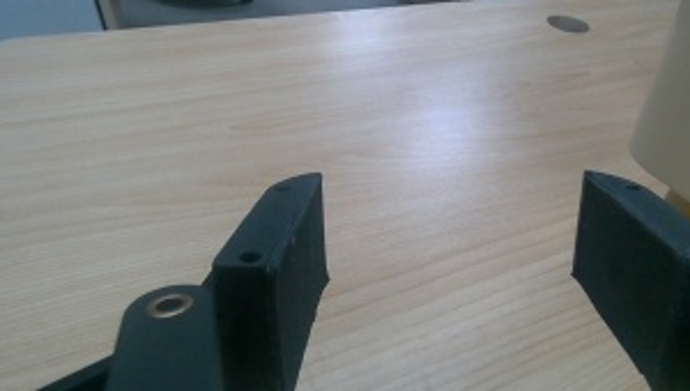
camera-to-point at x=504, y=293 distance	25.6 centimeters
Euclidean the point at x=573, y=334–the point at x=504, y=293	3.9 centimeters
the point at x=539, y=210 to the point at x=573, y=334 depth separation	6.6 centimeters
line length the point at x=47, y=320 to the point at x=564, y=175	30.5 centimeters
